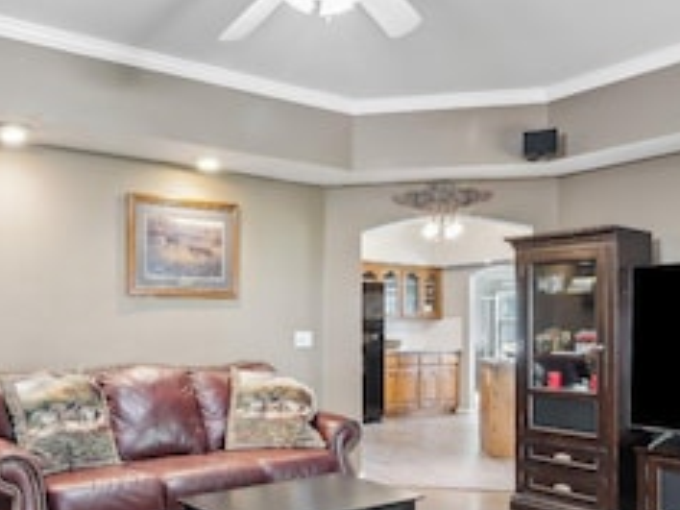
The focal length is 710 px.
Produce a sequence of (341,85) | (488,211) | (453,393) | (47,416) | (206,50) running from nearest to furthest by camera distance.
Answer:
1. (47,416)
2. (206,50)
3. (341,85)
4. (488,211)
5. (453,393)

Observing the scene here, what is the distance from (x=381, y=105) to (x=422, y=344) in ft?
21.0

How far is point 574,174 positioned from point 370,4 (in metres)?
3.00

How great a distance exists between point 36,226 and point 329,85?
2.03m

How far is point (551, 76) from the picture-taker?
4.75 meters

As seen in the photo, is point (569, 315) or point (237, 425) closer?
point (237, 425)

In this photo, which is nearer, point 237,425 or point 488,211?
point 237,425

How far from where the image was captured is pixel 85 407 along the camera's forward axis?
11.2ft

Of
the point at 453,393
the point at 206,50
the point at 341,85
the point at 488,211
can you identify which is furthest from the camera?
the point at 453,393

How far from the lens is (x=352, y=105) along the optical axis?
5.02 metres

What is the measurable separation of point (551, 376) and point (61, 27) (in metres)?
3.61

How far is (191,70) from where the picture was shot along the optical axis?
4.15 meters

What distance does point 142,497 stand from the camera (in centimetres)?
315

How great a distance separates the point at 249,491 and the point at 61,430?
1.02 metres

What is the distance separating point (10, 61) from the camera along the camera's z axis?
3.36m

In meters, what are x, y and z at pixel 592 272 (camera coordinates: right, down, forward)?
(1.44, 0.14, 4.77)

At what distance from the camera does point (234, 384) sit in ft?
13.9

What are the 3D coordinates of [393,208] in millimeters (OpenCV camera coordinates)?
(324, -318, 5666)

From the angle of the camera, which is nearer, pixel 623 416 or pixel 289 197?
pixel 623 416

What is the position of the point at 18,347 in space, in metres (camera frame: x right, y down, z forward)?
(-1.88, 0.53, 3.78)

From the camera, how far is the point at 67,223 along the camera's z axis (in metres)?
4.08

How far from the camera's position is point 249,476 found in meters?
3.58

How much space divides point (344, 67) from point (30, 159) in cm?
192
